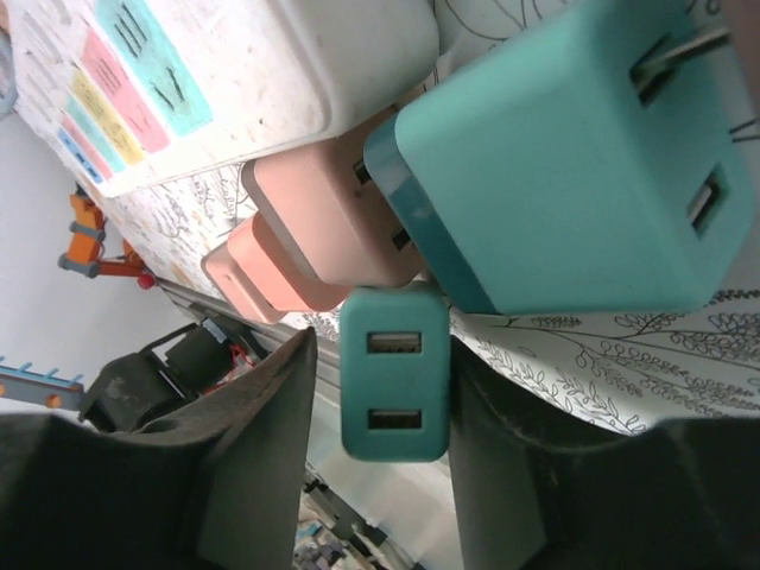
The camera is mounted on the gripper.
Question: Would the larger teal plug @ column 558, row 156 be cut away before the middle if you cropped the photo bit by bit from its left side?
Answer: No

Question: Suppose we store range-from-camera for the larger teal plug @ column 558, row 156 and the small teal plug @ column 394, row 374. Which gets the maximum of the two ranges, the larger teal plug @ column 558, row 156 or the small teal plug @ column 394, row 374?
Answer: The small teal plug

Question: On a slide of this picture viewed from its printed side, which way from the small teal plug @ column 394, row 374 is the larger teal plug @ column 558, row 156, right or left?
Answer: Right

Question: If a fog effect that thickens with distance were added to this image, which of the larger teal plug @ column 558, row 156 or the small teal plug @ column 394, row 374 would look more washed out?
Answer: The small teal plug

